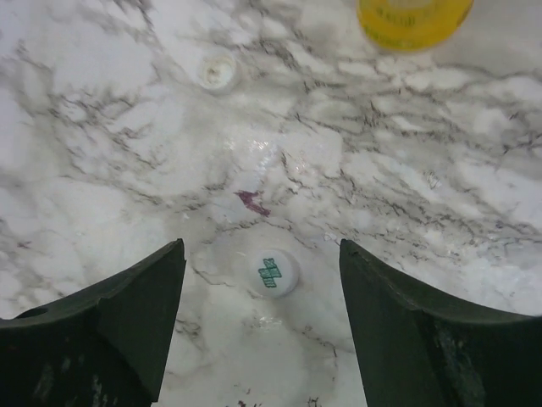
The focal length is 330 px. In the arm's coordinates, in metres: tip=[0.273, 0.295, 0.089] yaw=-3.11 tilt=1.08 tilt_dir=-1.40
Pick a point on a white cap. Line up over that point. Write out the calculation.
White cap: pixel (273, 273)
Spot straight below the gripper: (291, 254)
Error right in the image ≈ -0.009 m
Error up in the image ≈ -0.011 m
Image right, in the arm's axes = (cos(yaw), sin(yaw)) = (cos(-3.11), sin(-3.11)) = (-1.000, -0.032)
Image up, in the arm's axes = (-sin(yaw), cos(yaw)) = (0.032, -1.000)
Move = error right × image right + error up × image up = -0.009 × (-1.000, -0.032) + (-0.011) × (0.032, -1.000) = (0.009, 0.011) m
New position = tip + move = (0.273, 0.295) + (0.009, 0.011) = (0.282, 0.306) m
Distance to move = √(0.009² + 0.011²) = 0.014 m
Lined up before moving (within 0.02 m)? 0.014 < 0.02, so yes
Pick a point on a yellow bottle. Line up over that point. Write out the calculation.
Yellow bottle: pixel (398, 25)
Spot straight below the gripper: (291, 254)
Error right in the image ≈ 0.071 m
Error up in the image ≈ 0.120 m
Image right, in the arm's axes = (cos(yaw), sin(yaw)) = (cos(-3.11), sin(-3.11)) = (-1.000, -0.032)
Image up, in the arm's axes = (-sin(yaw), cos(yaw)) = (0.032, -1.000)
Move = error right × image right + error up × image up = 0.071 × (-1.000, -0.032) + 0.120 × (0.032, -1.000) = (-0.067, -0.122) m
New position = tip + move = (0.273, 0.295) + (-0.067, -0.122) = (0.206, 0.173) m
Distance to move = √((-0.067)² + (-0.122)²) = 0.139 m
Lined up before moving (within 0.02 m)? 0.139 ≥ 0.02, so no
